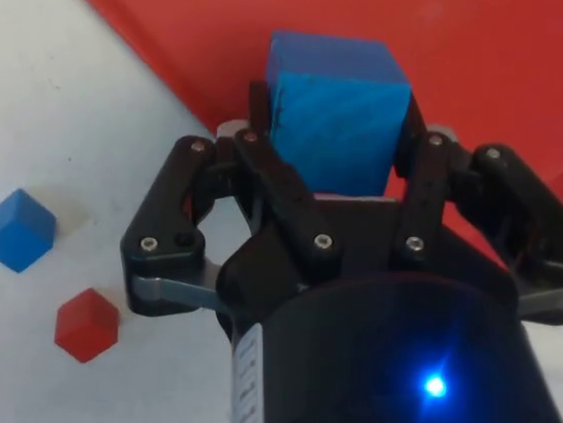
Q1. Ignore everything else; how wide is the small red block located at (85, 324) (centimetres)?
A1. Something like 4.0 cm.

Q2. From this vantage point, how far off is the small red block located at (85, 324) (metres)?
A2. Looks like 0.373 m.

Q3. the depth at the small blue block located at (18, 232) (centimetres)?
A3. Its depth is about 33.4 cm.

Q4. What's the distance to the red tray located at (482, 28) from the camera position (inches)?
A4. 13.3 in.

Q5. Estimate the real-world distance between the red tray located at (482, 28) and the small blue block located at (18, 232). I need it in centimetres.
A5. Straight line: 27.5 cm.

